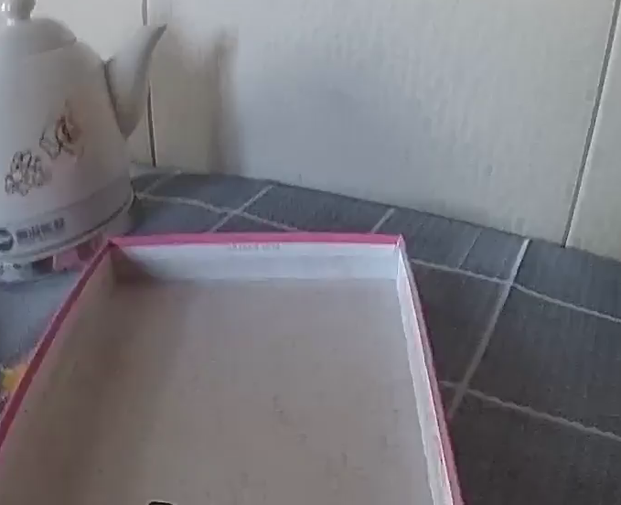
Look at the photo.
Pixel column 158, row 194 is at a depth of four hundred seventy-nine millimetres.
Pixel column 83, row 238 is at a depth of three hundred ninety millimetres.
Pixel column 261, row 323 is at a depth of three hundred seventeen millimetres.
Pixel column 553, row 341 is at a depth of two hundred ninety-nine millimetres.
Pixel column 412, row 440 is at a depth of two hundred thirty-eight millimetres.
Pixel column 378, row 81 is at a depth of four hundred nineteen millimetres.
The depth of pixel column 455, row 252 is three hundred eighty-four millimetres.
